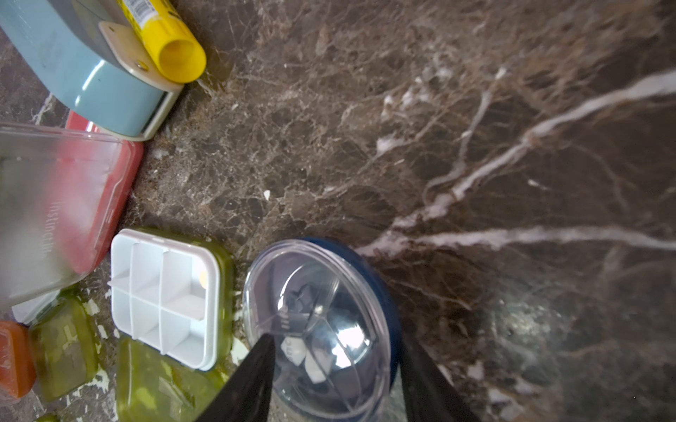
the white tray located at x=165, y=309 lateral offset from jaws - left by 9.6cm
